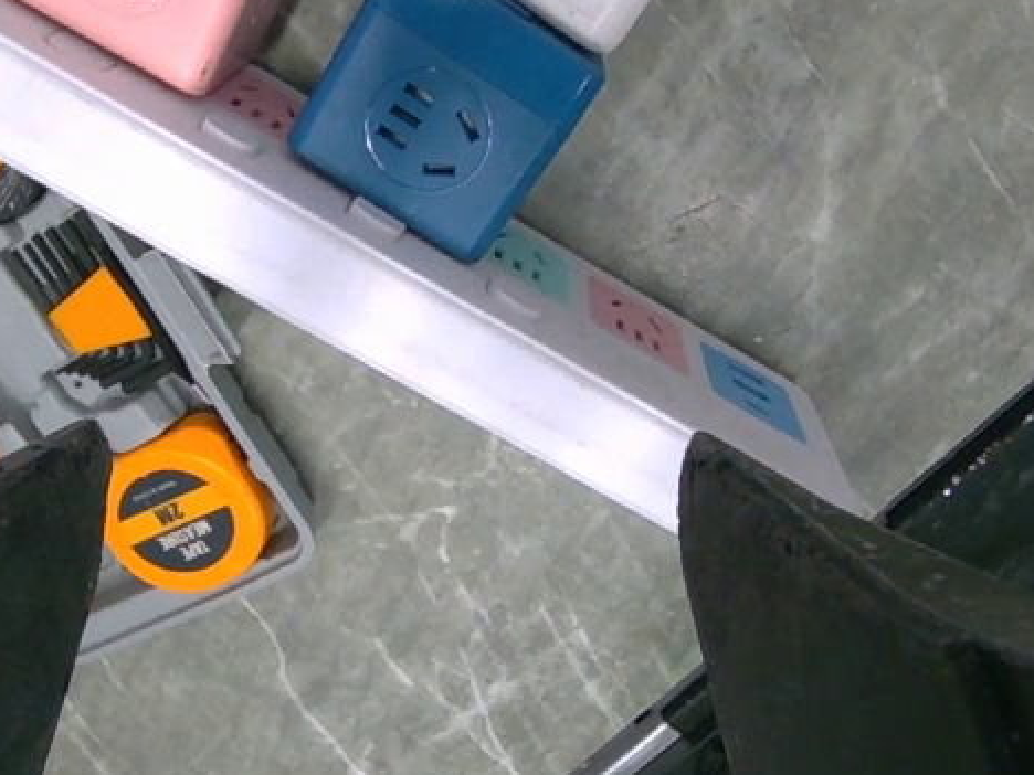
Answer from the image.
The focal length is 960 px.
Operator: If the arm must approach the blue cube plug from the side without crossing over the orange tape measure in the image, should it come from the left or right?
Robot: right
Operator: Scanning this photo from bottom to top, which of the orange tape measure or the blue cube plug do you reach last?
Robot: the blue cube plug
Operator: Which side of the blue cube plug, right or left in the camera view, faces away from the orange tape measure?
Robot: right
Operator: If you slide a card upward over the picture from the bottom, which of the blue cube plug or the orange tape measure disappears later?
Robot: the blue cube plug
